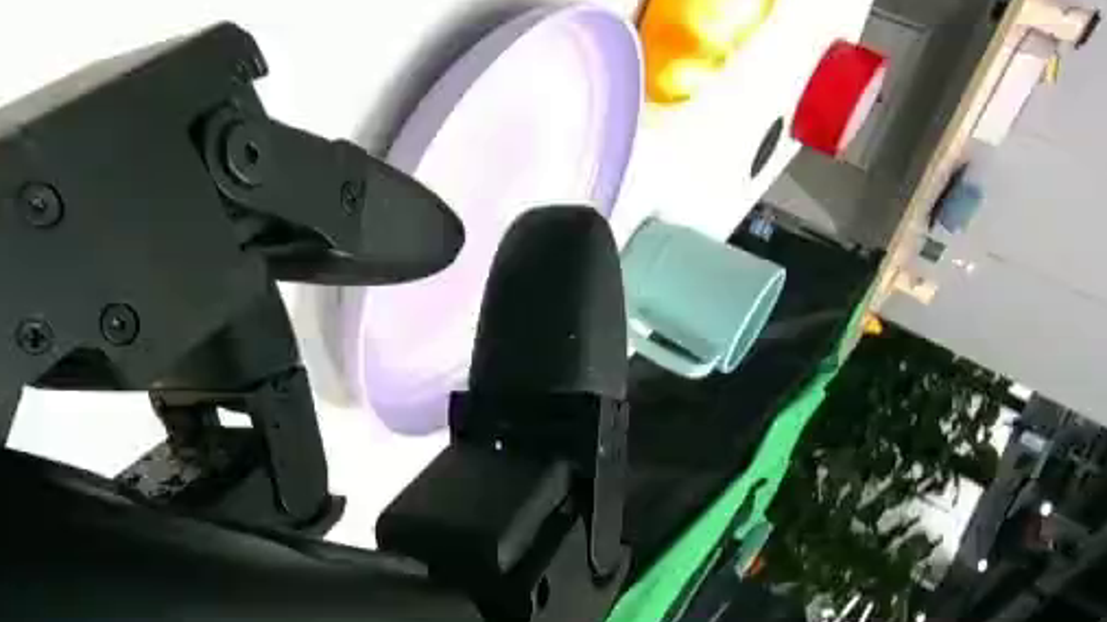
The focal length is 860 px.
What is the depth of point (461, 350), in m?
0.397
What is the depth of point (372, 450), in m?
0.404
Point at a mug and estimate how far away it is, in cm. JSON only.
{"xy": [699, 297], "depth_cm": 54.4}
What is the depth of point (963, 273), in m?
2.298
